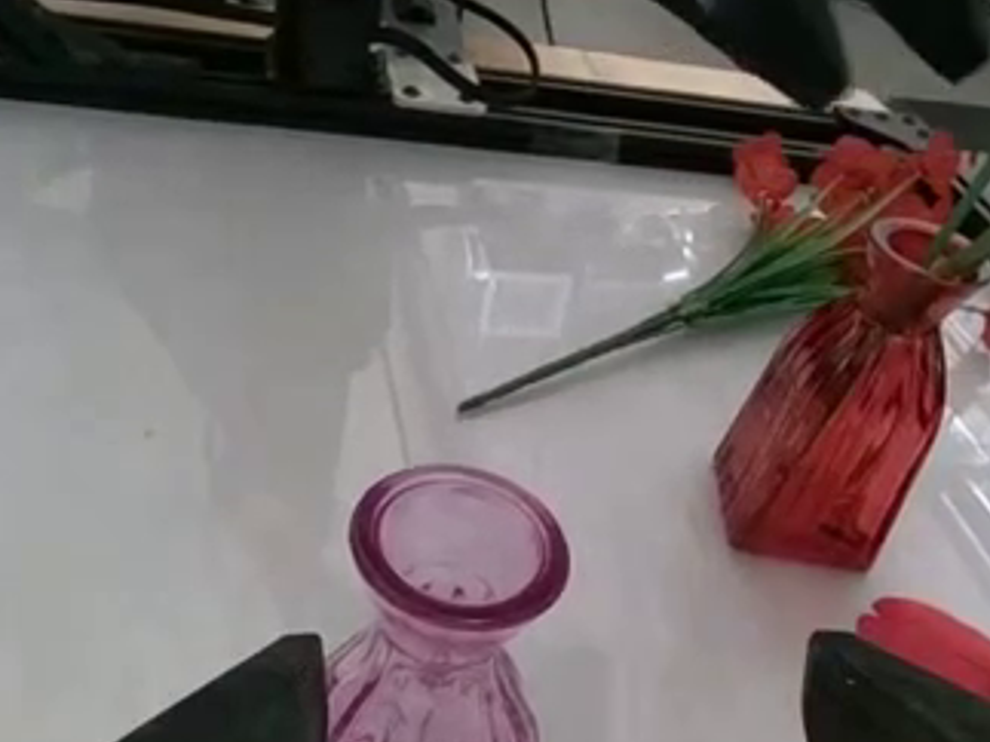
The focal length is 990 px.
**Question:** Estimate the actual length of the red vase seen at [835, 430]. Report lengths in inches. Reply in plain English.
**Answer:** Maybe 4.6 inches.

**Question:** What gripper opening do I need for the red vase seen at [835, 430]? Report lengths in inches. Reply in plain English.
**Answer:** I'd say 2.2 inches.

